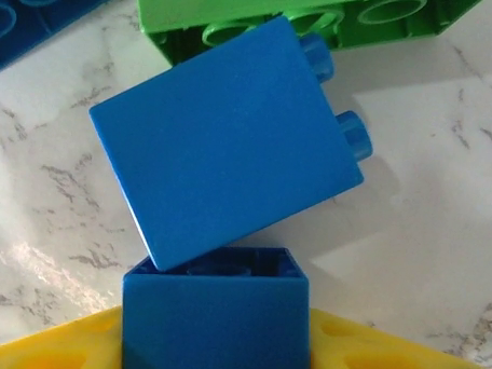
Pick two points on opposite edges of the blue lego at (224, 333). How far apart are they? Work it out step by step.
True size ≈ 3.1 cm
Endpoints: (123, 333), (309, 333)
Apparent size = 309 − 123 = 186 px
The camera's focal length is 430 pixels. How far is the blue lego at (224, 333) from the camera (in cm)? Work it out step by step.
Depth = focal length × true size / apparent size = 430 × 3.1 / 186 = 7.2 cm
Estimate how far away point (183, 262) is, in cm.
7.2
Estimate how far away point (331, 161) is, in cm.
7.0
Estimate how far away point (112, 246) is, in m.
0.106
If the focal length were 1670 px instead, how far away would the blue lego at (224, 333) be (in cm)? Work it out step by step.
Depth = focal length × true size / apparent size = 1670 × 3.1 / 186 = 27.8 cm
